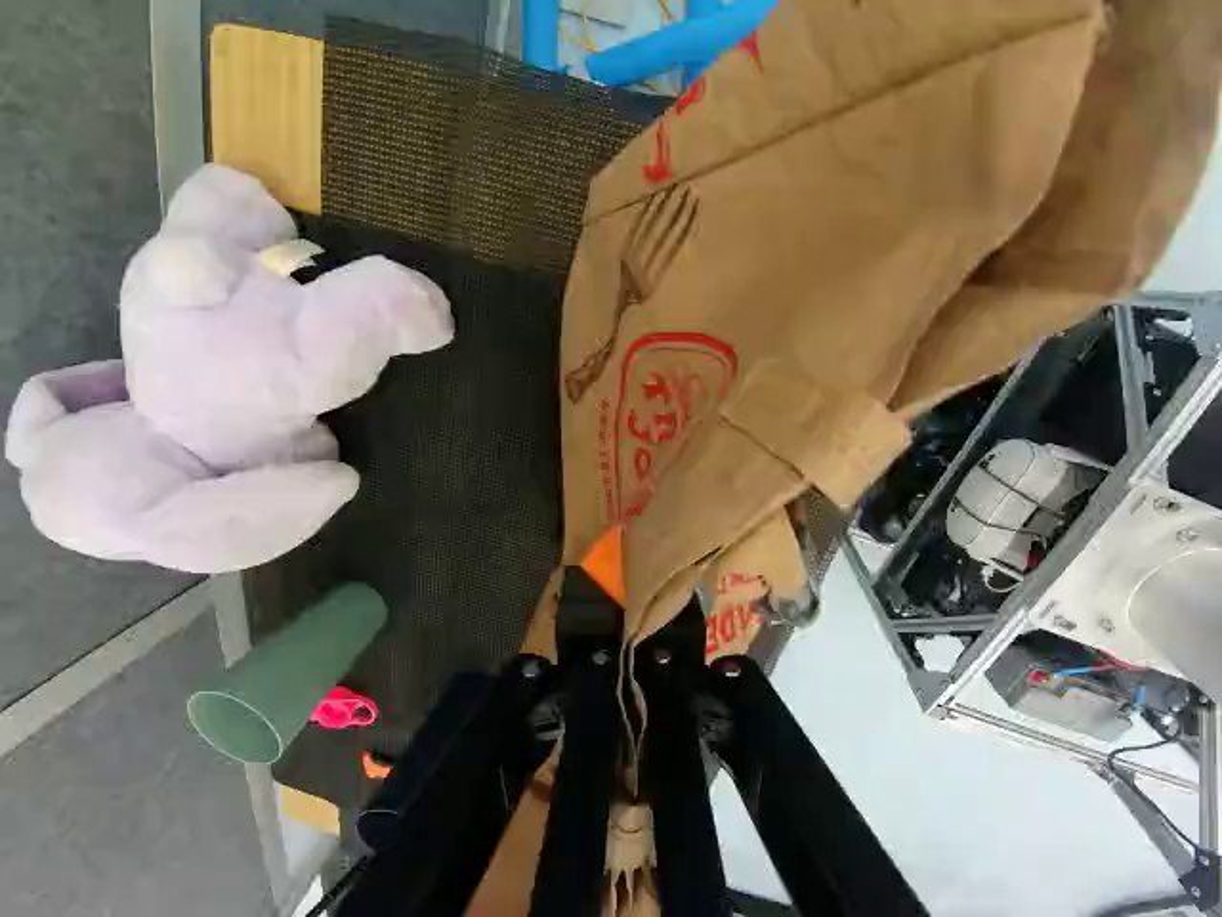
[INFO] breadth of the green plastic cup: 7 centimeters.
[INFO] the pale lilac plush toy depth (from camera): 30 centimeters.
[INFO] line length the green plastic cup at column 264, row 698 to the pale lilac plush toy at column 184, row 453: 21 centimeters.
